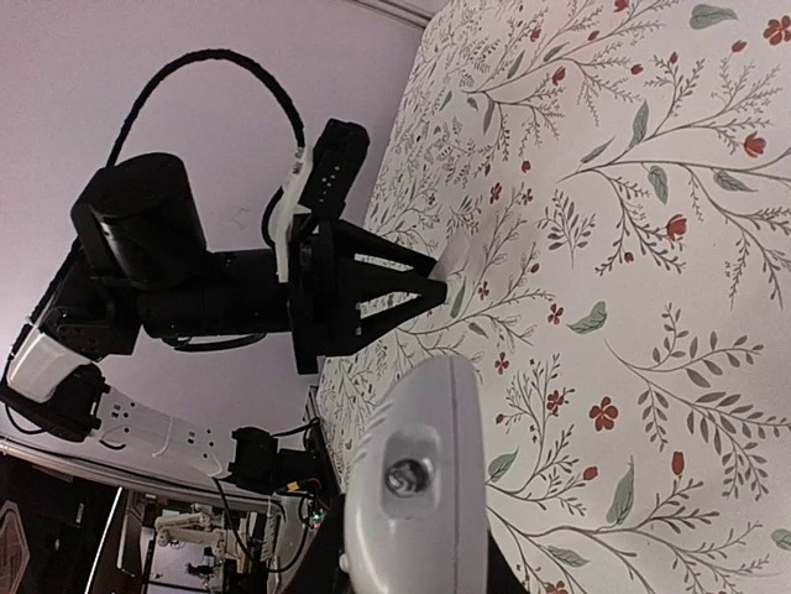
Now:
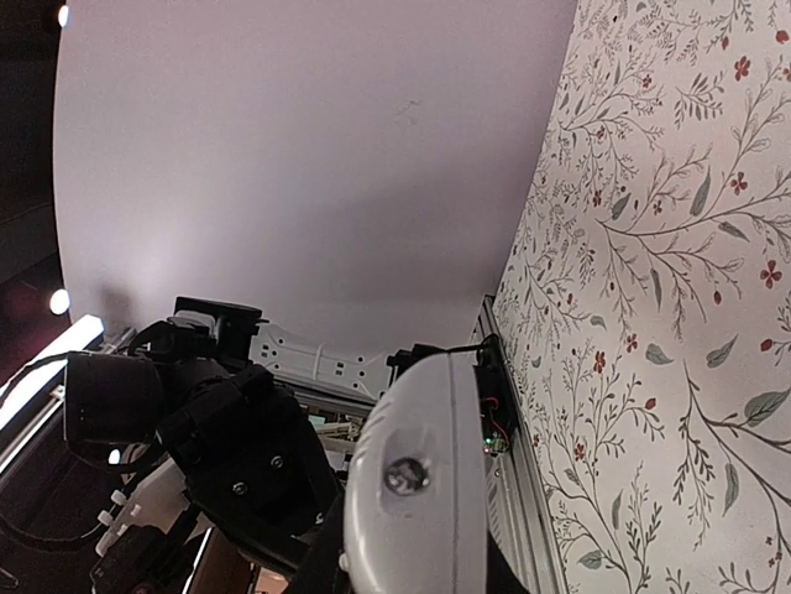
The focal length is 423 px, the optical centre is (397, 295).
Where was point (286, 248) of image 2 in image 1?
hidden
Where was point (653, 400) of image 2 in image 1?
hidden
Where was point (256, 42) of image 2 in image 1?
[110, 142]
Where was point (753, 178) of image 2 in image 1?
[493, 286]
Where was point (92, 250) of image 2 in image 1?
out of view
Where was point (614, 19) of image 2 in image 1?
[418, 138]
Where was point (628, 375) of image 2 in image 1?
hidden
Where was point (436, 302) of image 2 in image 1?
[266, 394]
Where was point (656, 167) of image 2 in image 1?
hidden
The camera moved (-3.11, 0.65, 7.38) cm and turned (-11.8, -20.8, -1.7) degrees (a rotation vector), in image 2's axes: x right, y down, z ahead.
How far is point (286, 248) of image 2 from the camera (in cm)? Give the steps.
Same point in image 1: hidden, so can't triangulate
Depth ≈ 72.8 cm
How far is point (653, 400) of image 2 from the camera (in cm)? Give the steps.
Same point in image 1: hidden, so can't triangulate
Depth ≈ 23.8 cm
